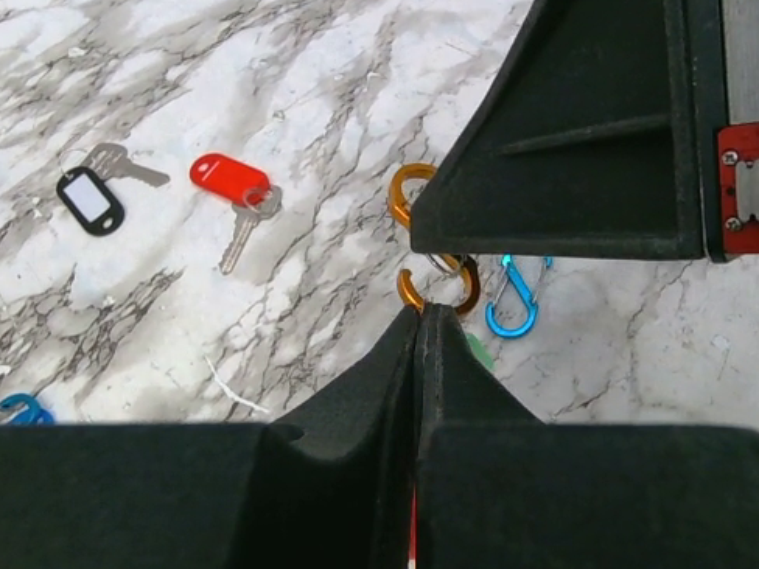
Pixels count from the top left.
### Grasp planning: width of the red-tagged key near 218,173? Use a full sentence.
Side to side, the width of the red-tagged key near 218,173 is about 0.8 inches.

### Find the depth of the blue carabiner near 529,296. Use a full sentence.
From where the picture was taken, the blue carabiner near 529,296 is about 10.9 inches away.

